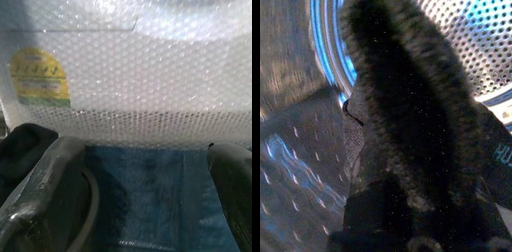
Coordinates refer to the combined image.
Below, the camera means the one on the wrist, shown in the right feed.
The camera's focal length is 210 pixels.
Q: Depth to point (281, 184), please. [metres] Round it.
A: I'd say 0.29 metres.
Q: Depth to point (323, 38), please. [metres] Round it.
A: I'd say 0.45 metres.
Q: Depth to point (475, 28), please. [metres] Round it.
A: I'd say 0.43 metres.
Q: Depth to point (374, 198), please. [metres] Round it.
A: I'd say 0.07 metres.
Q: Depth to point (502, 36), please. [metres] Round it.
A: I'd say 0.43 metres.
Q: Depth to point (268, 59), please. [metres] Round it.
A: I'd say 0.40 metres.
